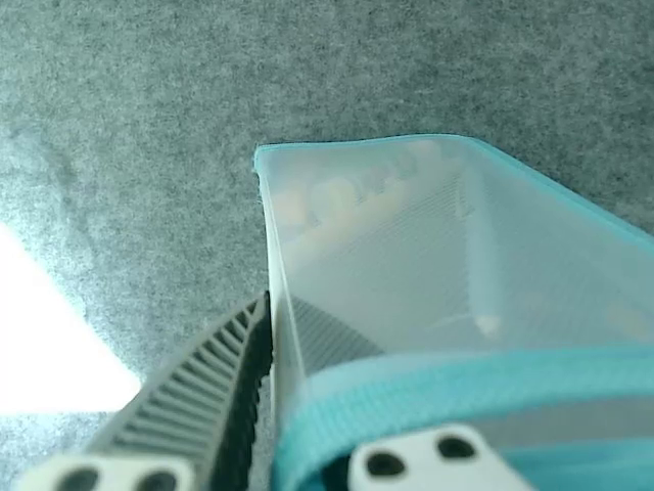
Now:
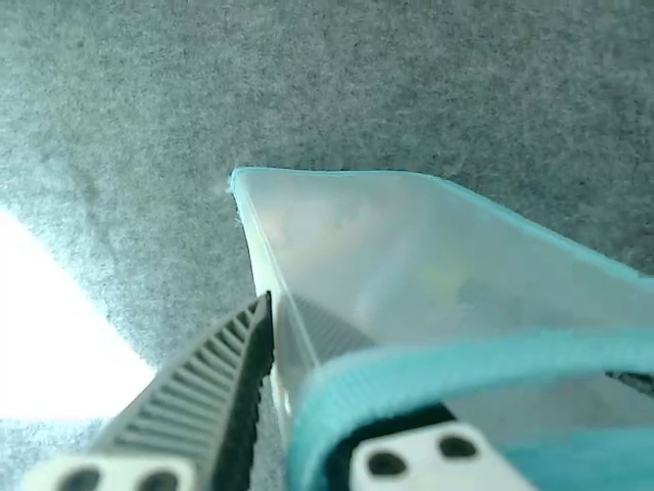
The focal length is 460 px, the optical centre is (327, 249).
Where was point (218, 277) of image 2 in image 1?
[209, 274]
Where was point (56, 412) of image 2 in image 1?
[28, 419]
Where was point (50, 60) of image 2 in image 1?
[22, 22]
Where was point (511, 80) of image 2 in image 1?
[545, 58]
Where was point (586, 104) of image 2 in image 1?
[626, 90]
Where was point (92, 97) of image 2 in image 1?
[69, 65]
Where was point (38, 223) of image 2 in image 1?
[7, 208]
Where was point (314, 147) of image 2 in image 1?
[321, 129]
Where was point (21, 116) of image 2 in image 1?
out of view
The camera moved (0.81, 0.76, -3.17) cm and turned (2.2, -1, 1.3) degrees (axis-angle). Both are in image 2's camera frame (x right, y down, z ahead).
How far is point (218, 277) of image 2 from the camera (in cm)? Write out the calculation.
In image 1: (209, 274)
Lens distortion: small
Corrected for the turn = (209, 274) rotated by (-2.2, 1, -1.3) degrees = (218, 294)
Disparity in y = 294 - 277 = 17 px
Pixels from centre = 294 - 249 = 45 px
Depth = (focal length * move down - pixels from centre * move ahead) / disparity = (460 * 0.76 - 45 * (-3.17)) / 17 = (349.6 - (-142.65)) / 17 = 492.25 / 17 = 29.0 cm
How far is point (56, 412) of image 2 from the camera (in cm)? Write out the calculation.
In image 1: (28, 419)
Lens distortion: small
Corrected for the turn = (28, 419) rotated by (-2.2, 1, -1.3) degrees = (39, 444)
Disparity in y = 444 - 412 = 32 px
Pixels from centre = 444 - 249 = 195 px
Depth = (focal length * move down - pixels from centre * move ahead) / disparity = (460 * 0.76 - 195 * (-3.17)) / 32 = (349.6 - (-618.15)) / 32 = 967.75 / 32 = 30.2 cm
